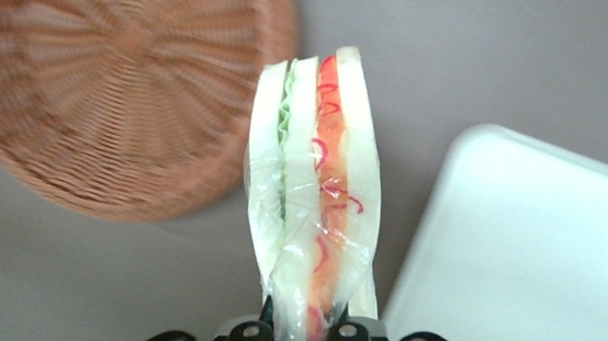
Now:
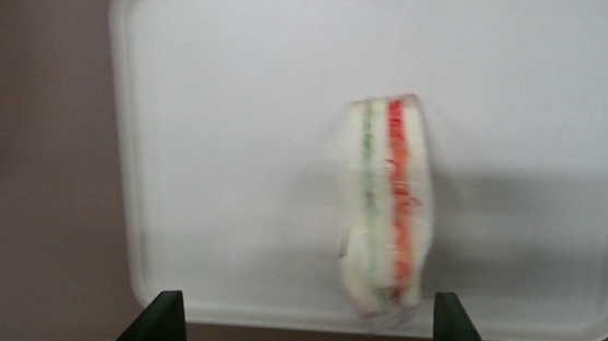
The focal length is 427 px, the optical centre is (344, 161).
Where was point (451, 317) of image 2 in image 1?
on the gripper
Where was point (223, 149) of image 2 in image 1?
[493, 272]
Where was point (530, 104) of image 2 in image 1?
out of view
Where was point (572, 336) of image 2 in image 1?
out of view
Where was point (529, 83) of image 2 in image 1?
out of view
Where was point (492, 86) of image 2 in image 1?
out of view
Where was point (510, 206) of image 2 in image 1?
out of view
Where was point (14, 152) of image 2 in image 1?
hidden
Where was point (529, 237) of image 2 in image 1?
out of view
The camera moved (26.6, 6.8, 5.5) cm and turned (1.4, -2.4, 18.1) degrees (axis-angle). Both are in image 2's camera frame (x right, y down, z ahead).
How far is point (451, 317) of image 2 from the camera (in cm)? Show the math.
In image 1: it moves with the camera, so can't triangulate
Depth by eye ≈ 12.6 cm
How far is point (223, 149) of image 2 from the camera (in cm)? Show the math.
In image 1: (493, 272)
Lens distortion: small
Corrected for the turn = (493, 272) rotated by (-1.4, 2.4, -18.1) degrees = (544, 229)
Shift in x = 544 − 223 = 321 px
Pixels from centre = 544 − 344 = 200 px
Depth = (focal length × move right − pixels from centre × move ahead) / shift = (427 × 26.6 − 200 × 5.5) / 321 = (11358.2 − 1100) / 321 = 10258.2 / 321 = 32.0 cm
